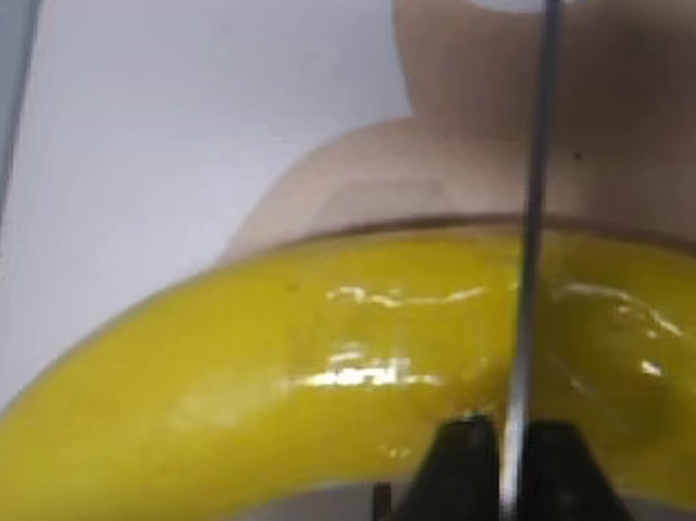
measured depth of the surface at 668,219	15.7 cm
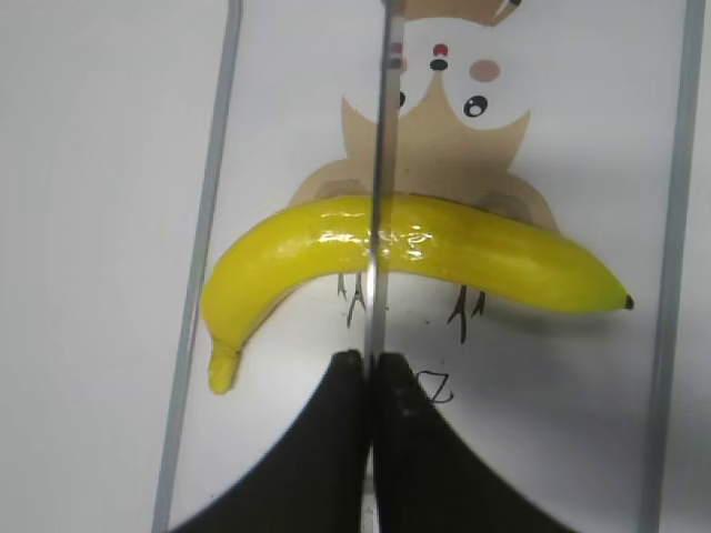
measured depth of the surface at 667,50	23.4 cm
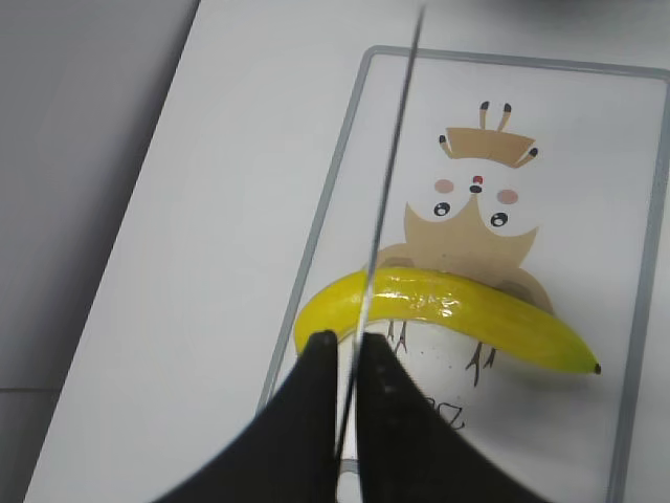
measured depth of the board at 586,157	33.0 cm
